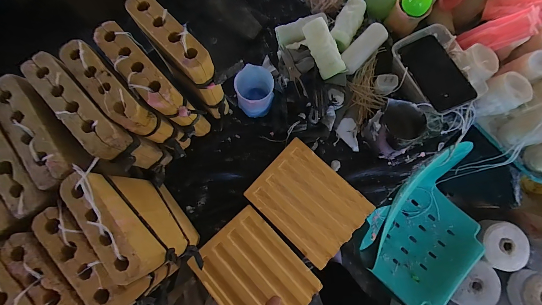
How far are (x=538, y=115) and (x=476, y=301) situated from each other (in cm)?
92.4

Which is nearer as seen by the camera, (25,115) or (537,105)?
(25,115)

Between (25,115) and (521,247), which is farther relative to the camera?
(521,247)

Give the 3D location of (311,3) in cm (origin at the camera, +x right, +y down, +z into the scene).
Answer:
(8.9, -33.3, 57.4)

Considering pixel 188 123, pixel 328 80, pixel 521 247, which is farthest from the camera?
pixel 521 247

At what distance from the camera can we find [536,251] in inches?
45.90

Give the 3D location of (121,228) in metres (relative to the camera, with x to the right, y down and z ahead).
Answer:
(-0.191, 0.097, 0.329)

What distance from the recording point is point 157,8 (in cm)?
40.3

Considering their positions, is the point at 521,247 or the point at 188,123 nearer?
the point at 188,123

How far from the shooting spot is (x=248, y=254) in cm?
49.2

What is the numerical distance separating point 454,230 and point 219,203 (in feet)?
2.56

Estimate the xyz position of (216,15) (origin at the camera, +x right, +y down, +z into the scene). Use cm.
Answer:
(-13.2, -33.3, 62.6)

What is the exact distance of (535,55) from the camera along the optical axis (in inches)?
20.12

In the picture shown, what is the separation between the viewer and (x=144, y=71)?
381 millimetres

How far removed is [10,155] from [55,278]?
0.19 m

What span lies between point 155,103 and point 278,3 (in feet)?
1.38

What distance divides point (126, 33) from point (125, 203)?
10.21 inches

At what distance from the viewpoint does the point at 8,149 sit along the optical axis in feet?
1.21

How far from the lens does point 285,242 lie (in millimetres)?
498

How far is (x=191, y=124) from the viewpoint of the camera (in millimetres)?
485

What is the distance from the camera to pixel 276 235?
502mm

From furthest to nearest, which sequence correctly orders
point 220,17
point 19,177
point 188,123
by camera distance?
point 220,17 → point 188,123 → point 19,177

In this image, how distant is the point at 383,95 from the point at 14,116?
639mm
